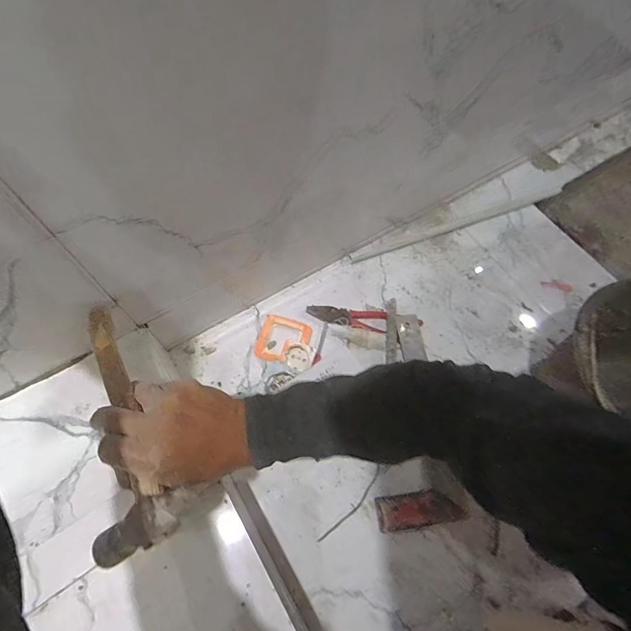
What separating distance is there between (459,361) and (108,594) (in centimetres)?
54.5

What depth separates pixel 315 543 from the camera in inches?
18.82

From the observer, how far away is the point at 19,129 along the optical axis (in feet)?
0.755

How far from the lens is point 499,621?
1.505ft

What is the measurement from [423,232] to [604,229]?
58.3cm

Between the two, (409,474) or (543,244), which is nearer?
(409,474)

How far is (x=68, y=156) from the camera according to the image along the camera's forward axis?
0.259 m

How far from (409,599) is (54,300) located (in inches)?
21.58

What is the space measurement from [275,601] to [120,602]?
153mm

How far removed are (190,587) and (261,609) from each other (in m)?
0.075

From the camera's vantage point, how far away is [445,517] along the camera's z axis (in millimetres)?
497

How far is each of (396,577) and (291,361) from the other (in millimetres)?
318

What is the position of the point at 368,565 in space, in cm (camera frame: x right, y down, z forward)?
(6.9, 32.6, 47.4)

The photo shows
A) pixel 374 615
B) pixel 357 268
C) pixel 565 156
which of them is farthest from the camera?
pixel 565 156

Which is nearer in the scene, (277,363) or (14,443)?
(14,443)

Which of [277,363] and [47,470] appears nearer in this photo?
[47,470]

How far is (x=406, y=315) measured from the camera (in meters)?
0.611

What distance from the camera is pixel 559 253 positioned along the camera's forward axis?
707 mm

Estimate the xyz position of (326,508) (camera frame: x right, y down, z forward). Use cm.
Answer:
(1.5, 26.6, 49.8)

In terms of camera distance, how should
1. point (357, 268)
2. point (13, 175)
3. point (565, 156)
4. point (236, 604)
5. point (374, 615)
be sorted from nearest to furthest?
1. point (13, 175)
2. point (236, 604)
3. point (374, 615)
4. point (357, 268)
5. point (565, 156)

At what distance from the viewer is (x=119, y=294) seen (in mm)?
399

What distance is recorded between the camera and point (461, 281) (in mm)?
676

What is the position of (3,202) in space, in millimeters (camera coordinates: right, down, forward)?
(-221, -81, 250)
